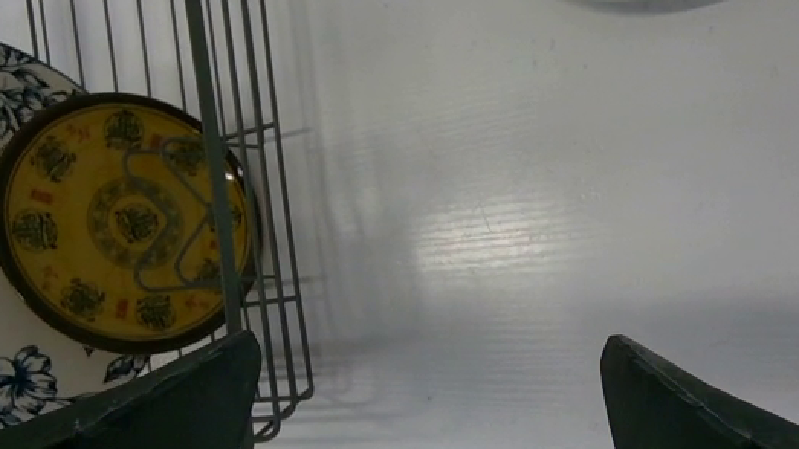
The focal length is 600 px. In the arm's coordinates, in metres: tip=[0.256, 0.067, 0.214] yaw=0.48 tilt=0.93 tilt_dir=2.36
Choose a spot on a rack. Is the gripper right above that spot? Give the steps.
Rack: at (147, 0)
Going straight down, the gripper lands at: (575, 304)
Error right in the image ≈ -0.304 m
Error up in the image ≈ 0.213 m
Image right, in the arm's axes = (cos(yaw), sin(yaw)) = (cos(0.48), sin(0.48)) = (0.887, 0.462)
Image up, in the arm's axes = (-sin(yaw), cos(yaw)) = (-0.462, 0.887)
Move = error right * image right + error up * image up = -0.304 * (0.887, 0.462) + 0.213 * (-0.462, 0.887) = (-0.368, 0.048) m
Goal = tip + move = (0.256, 0.067) + (-0.368, 0.048) = (-0.112, 0.115) m
Distance to move = sqrt((-0.368)^2 + 0.048^2) = 0.371 m
Lined up (within 0.02 m)? 0.371 >= 0.02, so no
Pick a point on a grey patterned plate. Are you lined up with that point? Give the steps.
Grey patterned plate: at (17, 370)
Going straight down, the gripper lands at: (575, 304)
Error right in the image ≈ -0.267 m
Error up in the image ≈ -0.034 m
Image right, in the arm's axes = (cos(yaw), sin(yaw)) = (cos(0.48), sin(0.48)) = (0.887, 0.462)
Image up, in the arm's axes = (-sin(yaw), cos(yaw)) = (-0.462, 0.887)
Move = error right * image right + error up * image up = -0.267 * (0.887, 0.462) + (-0.034) * (-0.462, 0.887) = (-0.221, -0.154) m
Goal = tip + move = (0.256, 0.067) + (-0.221, -0.154) = (0.035, -0.087) m
Distance to move = sqrt((-0.221)^2 + (-0.154)^2) = 0.269 m
Lined up (within 0.02 m)? 0.269 >= 0.02, so no
